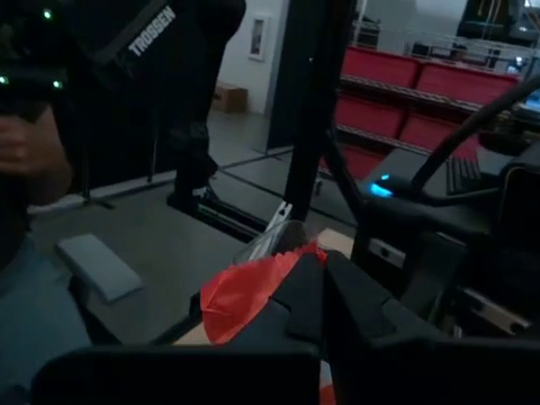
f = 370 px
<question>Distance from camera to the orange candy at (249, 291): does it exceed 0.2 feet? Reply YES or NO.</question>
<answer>YES</answer>
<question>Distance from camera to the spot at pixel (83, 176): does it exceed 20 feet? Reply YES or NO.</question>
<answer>NO</answer>
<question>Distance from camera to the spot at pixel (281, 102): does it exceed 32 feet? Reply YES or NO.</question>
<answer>NO</answer>
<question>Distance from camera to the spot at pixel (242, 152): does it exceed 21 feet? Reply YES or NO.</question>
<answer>NO</answer>
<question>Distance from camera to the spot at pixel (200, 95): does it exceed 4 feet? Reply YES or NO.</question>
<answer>NO</answer>
